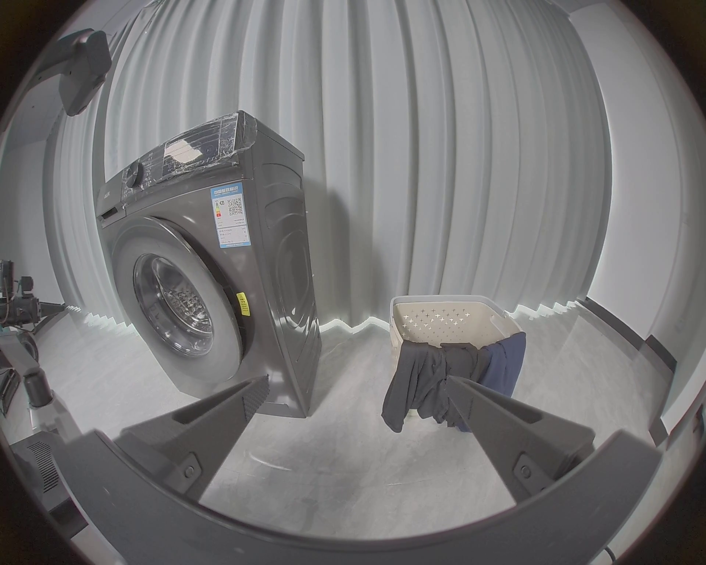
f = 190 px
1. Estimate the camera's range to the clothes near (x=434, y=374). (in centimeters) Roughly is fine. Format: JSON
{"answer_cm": 41}
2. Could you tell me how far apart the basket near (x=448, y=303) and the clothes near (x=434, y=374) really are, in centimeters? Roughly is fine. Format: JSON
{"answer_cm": 31}
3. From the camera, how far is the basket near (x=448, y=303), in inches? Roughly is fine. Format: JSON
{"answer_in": 25}
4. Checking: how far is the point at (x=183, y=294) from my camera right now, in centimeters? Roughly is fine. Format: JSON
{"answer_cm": 43}
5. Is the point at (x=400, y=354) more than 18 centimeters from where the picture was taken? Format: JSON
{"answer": true}
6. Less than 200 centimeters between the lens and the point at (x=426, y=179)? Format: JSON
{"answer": true}
